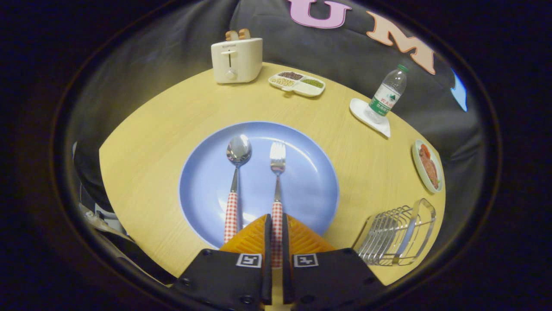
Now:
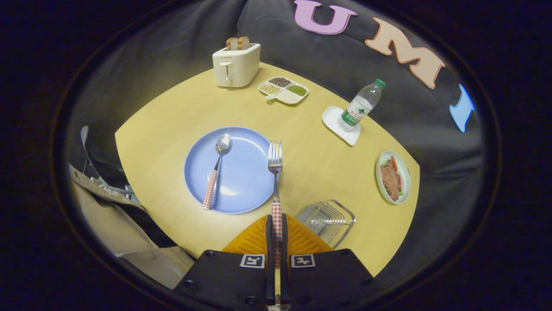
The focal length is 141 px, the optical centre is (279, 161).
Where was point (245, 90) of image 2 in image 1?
[252, 85]
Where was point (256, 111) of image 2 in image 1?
[274, 105]
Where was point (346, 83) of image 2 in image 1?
[351, 76]
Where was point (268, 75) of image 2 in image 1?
[274, 71]
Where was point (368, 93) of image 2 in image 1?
[393, 80]
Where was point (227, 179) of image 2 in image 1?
[257, 200]
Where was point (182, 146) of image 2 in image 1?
[178, 156]
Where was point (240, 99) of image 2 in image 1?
[250, 94]
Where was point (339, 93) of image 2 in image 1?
[349, 87]
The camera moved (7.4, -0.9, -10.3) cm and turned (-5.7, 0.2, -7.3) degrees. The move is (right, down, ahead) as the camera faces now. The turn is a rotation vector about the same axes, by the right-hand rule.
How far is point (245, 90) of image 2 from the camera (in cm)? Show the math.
In image 1: (252, 85)
Lens distortion: too large to triangulate
Depth by eye ≈ 42.7 cm
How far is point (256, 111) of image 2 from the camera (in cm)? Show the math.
In image 1: (274, 105)
Lens distortion: too large to triangulate
Depth by eye ≈ 38.7 cm
